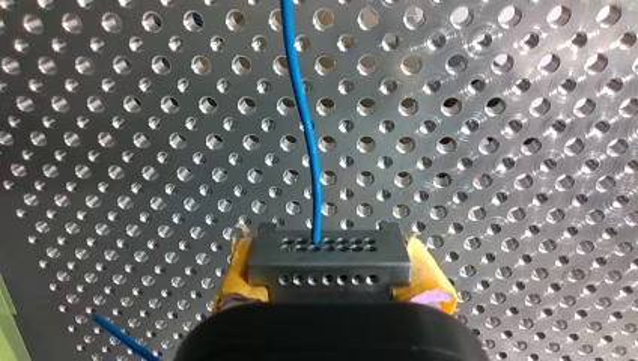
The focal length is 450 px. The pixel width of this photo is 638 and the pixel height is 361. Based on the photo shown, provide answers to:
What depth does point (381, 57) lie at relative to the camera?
0.209 meters

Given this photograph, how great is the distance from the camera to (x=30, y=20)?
21.7 centimetres

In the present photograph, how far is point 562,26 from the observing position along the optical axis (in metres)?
0.195

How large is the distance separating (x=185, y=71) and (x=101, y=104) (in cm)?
5.4

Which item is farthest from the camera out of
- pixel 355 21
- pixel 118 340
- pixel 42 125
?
pixel 118 340

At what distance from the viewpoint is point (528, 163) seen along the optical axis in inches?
8.99

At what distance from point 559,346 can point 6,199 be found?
35.6 centimetres

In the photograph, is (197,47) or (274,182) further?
(274,182)

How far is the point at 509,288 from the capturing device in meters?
0.270

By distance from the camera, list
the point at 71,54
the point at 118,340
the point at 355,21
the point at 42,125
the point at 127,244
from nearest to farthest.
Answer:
the point at 355,21 → the point at 71,54 → the point at 42,125 → the point at 127,244 → the point at 118,340

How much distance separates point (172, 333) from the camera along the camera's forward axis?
32.3 cm

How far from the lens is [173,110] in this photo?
0.236 meters

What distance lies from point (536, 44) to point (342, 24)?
0.282 feet

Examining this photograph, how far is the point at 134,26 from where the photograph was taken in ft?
0.703

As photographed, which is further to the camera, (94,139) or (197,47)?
(94,139)

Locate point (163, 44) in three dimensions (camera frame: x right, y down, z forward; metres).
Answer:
(-0.075, -0.071, 0.217)

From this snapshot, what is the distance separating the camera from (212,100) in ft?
0.764

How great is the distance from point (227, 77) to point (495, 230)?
166 millimetres

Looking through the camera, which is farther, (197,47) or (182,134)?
(182,134)

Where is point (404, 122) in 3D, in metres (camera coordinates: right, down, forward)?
(0.041, -0.035, 0.224)

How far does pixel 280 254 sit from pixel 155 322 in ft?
0.786

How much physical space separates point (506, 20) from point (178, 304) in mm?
257

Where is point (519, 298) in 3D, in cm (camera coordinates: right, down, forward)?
(11.9, 6.3, 27.3)
